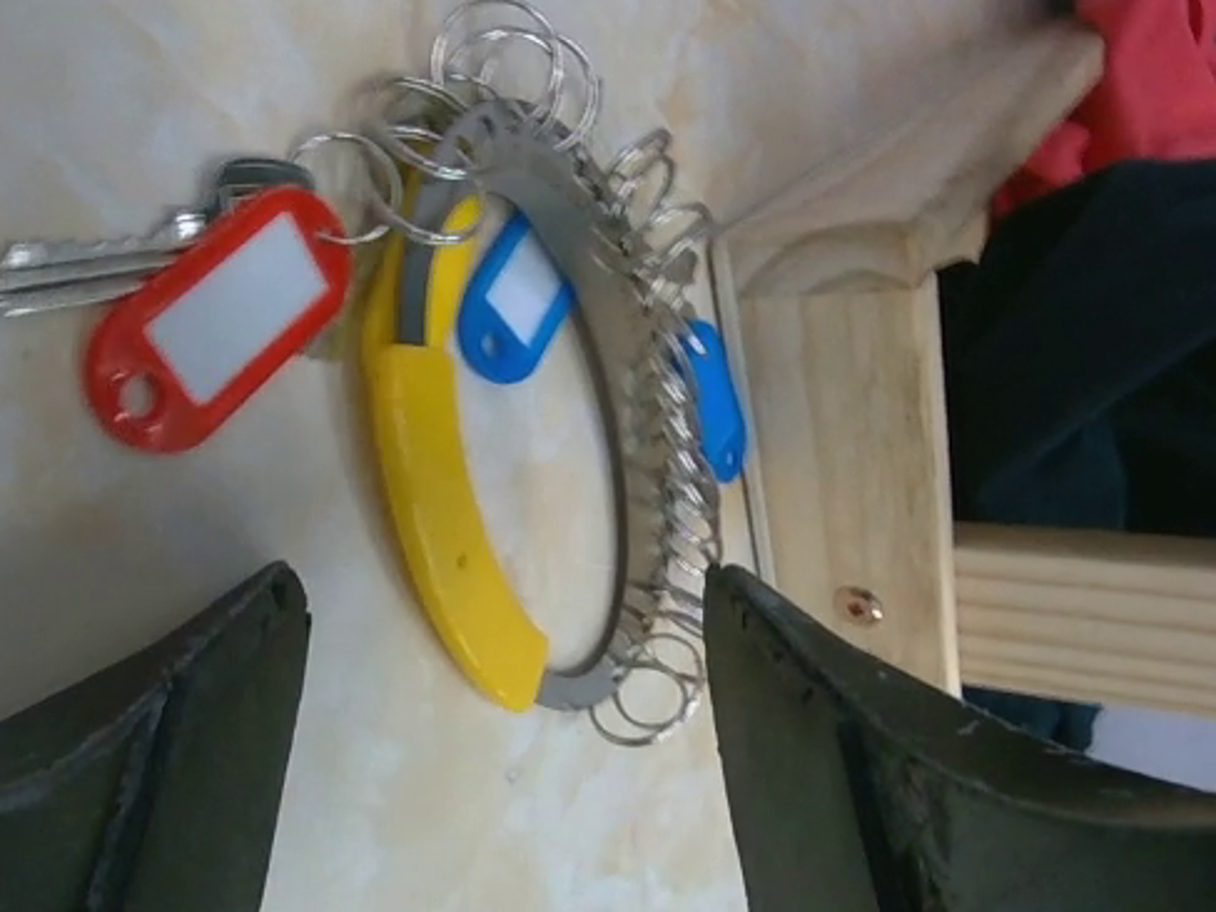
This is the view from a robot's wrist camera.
### Which way, left or right, should the blue plastic tag seen at (x=519, y=295) be dragged across the image to reach the red tag seen at (x=180, y=352)?
Left.

### Is the width of the red tag seen at (x=180, y=352) shorter than 1 cm?
No.

